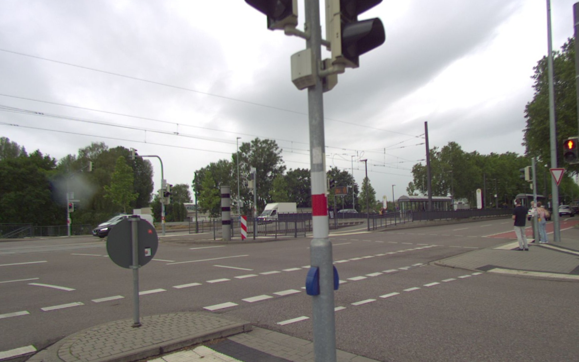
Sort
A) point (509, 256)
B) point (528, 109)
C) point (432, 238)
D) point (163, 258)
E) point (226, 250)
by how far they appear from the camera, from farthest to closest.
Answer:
1. point (528, 109)
2. point (432, 238)
3. point (226, 250)
4. point (163, 258)
5. point (509, 256)

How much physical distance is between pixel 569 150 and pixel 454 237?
1234cm

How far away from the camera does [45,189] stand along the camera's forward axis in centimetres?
6432

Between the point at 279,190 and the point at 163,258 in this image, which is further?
the point at 279,190

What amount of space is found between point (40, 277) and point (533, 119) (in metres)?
45.4

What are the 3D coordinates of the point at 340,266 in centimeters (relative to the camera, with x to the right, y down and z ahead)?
(137, 222, 1042)

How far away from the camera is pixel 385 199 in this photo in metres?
52.4

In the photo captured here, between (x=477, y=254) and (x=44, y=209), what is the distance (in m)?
72.6

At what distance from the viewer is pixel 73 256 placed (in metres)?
14.1

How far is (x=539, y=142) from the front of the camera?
41.5 metres

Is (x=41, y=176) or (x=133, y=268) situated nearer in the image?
(x=133, y=268)

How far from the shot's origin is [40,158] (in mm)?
77244

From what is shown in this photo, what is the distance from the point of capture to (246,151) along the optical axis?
3082 inches

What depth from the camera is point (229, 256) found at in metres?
13.4

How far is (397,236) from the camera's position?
22343mm

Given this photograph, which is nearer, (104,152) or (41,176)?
(41,176)

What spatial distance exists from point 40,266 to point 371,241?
13.3 meters

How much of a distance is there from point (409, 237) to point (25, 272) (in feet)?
56.0

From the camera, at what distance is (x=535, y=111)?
1581 inches

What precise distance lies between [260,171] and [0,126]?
2320 inches

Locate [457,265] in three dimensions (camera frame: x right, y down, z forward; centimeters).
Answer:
(446, 216, 1020)

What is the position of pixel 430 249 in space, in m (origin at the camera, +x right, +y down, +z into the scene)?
(5.32, 2.51, 14.55)

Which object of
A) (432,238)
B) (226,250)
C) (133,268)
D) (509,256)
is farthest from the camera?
(432,238)
